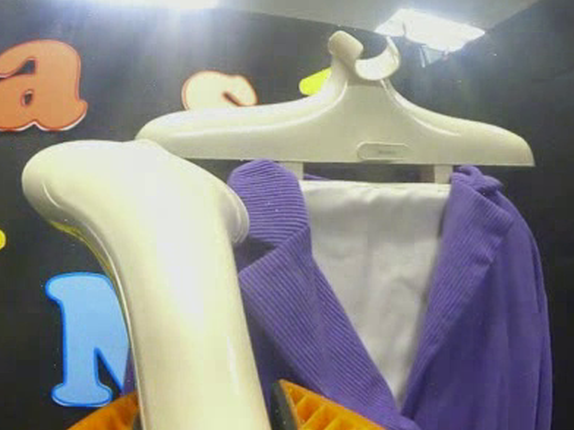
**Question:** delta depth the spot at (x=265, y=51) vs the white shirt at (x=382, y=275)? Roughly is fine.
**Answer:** 717 mm

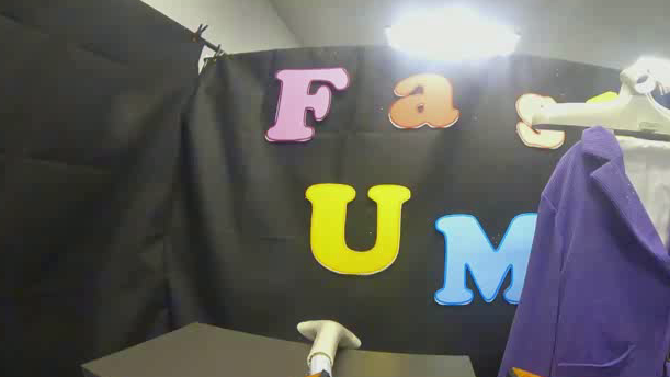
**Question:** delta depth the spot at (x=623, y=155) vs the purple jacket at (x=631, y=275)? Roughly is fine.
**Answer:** 62 mm

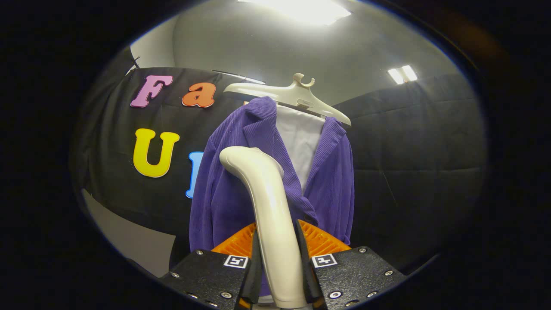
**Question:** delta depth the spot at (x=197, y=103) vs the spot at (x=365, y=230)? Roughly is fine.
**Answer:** 101 mm

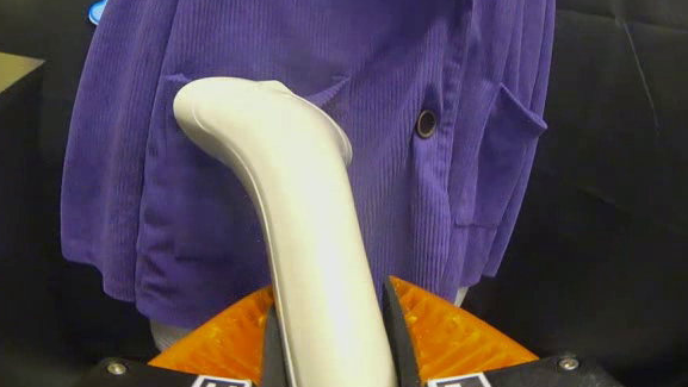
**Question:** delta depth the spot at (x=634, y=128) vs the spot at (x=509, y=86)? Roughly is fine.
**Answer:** 279 mm

